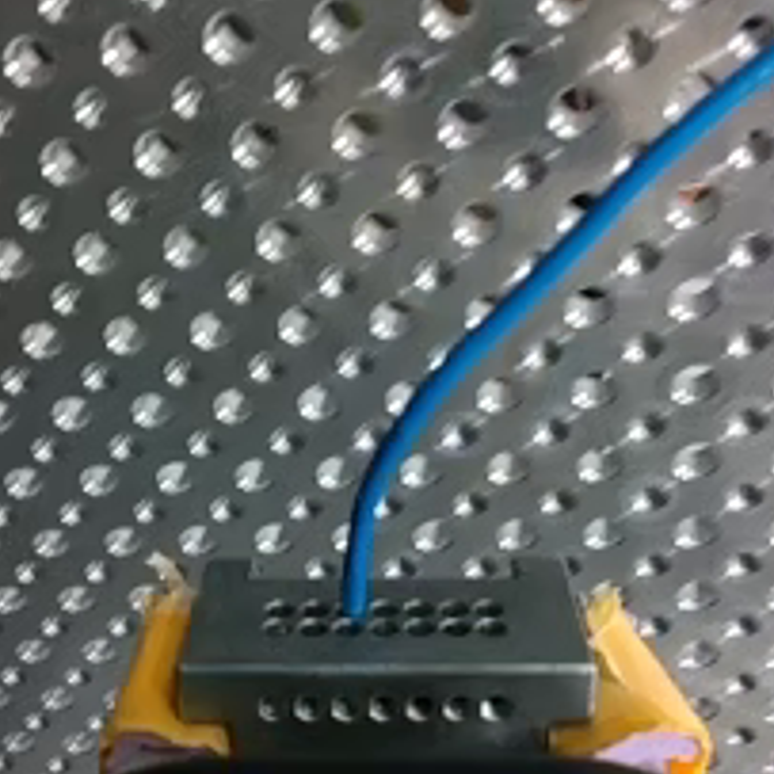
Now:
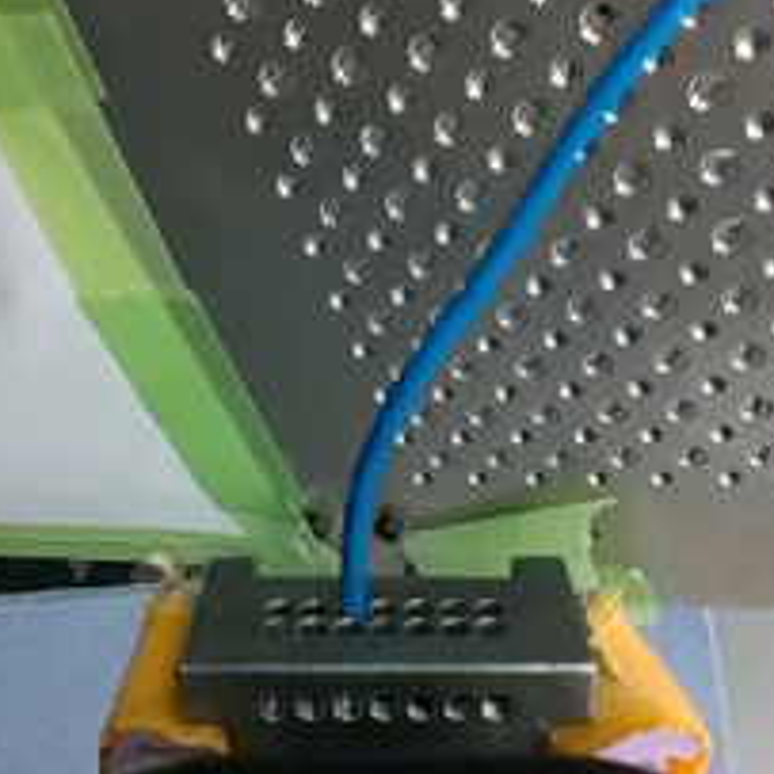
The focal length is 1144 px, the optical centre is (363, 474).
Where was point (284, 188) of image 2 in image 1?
out of view
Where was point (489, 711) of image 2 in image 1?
moved
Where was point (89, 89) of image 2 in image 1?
out of view
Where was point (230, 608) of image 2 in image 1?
on the gripper
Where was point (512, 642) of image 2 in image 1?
on the gripper
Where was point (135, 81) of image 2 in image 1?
out of view
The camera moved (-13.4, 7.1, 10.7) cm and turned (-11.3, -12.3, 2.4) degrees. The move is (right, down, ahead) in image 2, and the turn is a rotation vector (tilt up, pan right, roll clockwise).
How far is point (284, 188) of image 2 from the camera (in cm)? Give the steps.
In image 1: out of view, so can't triangulate
Depth ≈ 31.1 cm
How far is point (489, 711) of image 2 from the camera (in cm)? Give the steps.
In image 1: it moved, so can't triangulate
Depth ≈ 11.0 cm
